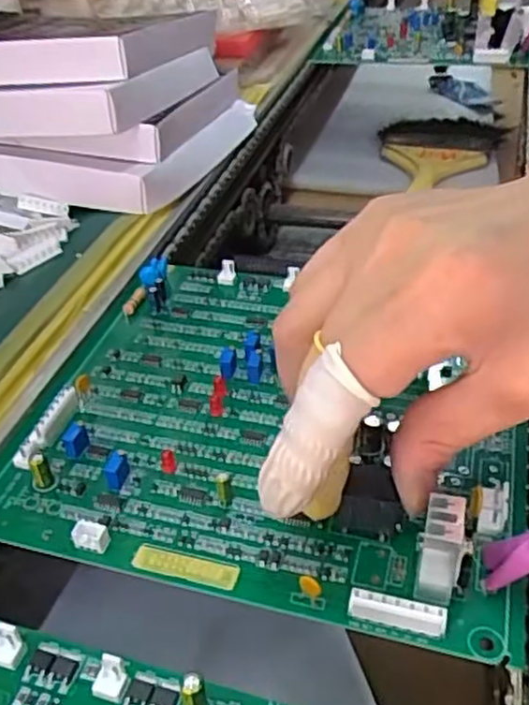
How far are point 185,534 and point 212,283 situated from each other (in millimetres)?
155

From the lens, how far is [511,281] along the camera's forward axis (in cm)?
18.4

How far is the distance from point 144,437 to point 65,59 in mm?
226

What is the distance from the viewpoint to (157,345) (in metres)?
0.321

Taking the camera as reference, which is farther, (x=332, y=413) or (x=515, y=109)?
(x=515, y=109)

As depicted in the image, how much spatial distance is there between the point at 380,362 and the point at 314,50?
551 mm

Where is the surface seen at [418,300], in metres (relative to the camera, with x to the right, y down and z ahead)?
(0.039, -0.013, 0.183)

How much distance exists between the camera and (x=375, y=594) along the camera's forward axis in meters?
0.210

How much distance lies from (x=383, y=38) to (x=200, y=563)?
1.913 feet

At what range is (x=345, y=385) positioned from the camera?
0.604ft

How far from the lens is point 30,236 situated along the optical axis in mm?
374

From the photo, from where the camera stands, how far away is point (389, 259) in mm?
197

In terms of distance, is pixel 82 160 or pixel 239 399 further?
pixel 82 160

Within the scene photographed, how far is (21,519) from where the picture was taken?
0.811ft

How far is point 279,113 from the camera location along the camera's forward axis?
56.9 centimetres

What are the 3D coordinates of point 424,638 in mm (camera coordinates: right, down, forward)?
(46, 82, 207)

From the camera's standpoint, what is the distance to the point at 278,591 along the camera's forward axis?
220 millimetres

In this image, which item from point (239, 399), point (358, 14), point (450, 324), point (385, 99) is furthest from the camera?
point (385, 99)

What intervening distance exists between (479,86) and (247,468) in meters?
0.692

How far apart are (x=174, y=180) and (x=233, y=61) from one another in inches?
9.43

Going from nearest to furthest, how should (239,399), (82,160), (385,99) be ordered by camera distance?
(239,399), (82,160), (385,99)

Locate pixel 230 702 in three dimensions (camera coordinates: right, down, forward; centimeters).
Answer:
(-0.9, 9.5, 19.4)
